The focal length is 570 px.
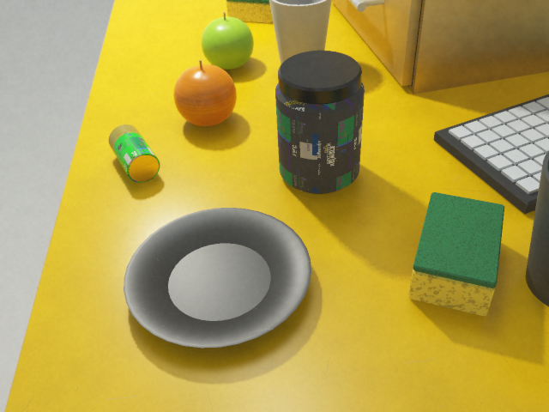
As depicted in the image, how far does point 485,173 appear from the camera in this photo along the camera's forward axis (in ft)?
1.75

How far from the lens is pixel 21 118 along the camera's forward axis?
2048mm

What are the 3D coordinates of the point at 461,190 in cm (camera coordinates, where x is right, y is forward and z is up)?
(17.4, 53.3, 1.5)

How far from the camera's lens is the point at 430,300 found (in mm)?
431

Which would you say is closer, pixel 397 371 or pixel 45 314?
pixel 397 371

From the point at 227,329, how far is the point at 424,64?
0.39 m

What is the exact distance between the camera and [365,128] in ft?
2.03

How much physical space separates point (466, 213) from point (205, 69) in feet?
1.01

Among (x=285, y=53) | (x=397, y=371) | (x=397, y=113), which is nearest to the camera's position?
(x=397, y=371)

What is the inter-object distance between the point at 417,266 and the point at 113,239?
0.26m

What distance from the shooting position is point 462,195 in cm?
52.8

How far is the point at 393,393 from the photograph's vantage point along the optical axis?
14.97 inches

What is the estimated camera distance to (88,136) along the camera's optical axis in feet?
2.08

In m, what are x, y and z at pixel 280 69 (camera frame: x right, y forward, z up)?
(0.005, 0.493, 0.118)

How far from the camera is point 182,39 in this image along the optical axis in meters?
0.81

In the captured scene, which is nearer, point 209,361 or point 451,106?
point 209,361

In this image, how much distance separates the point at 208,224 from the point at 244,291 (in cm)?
7.8

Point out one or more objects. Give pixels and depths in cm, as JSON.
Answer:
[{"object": "plate", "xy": [217, 277], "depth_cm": 46.0}, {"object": "jar", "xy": [319, 120], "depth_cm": 47.9}, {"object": "sponge", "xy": [458, 254], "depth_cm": 42.0}, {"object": "battery", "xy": [134, 154], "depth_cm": 54.6}]
